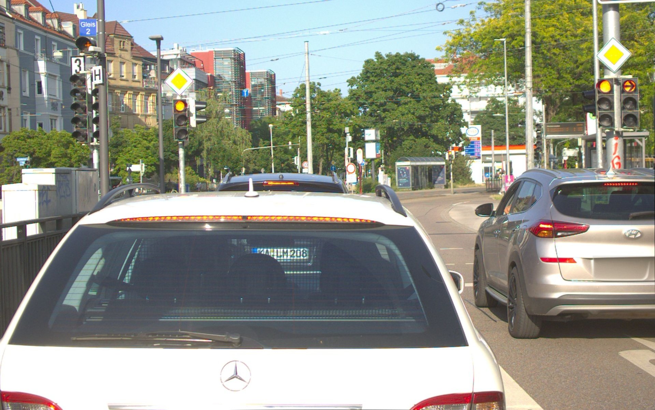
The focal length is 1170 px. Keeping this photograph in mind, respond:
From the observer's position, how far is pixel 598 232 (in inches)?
409

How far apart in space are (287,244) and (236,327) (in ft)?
1.29

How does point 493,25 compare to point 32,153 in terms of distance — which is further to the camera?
point 32,153

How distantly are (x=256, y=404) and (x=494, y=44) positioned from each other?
6718cm

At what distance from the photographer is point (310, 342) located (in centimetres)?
344

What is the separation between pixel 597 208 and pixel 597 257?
43cm

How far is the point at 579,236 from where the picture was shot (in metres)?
10.5

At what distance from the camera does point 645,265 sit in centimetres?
1037

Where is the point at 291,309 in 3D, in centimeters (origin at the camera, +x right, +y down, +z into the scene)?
(-10, 32, 345)

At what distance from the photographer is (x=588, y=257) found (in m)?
10.4

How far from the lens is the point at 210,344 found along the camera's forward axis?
3314 millimetres

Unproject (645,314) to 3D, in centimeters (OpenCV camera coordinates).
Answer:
(283, 99, 1032)

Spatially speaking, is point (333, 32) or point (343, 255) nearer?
point (343, 255)

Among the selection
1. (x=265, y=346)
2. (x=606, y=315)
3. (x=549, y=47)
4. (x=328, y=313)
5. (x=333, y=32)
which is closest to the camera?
(x=265, y=346)

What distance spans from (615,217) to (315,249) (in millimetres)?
7298

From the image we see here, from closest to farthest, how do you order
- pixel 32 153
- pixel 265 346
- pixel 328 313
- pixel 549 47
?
pixel 265 346, pixel 328 313, pixel 549 47, pixel 32 153

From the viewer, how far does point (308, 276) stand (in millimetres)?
3564

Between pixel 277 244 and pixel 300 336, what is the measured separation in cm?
35

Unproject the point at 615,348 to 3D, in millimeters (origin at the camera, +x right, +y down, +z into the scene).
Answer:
(2663, 1343, 10723)

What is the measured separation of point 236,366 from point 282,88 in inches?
2035

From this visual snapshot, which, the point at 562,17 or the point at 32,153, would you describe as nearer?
the point at 562,17

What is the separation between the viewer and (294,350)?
328cm

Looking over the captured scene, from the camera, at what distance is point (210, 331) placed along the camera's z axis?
3295 mm
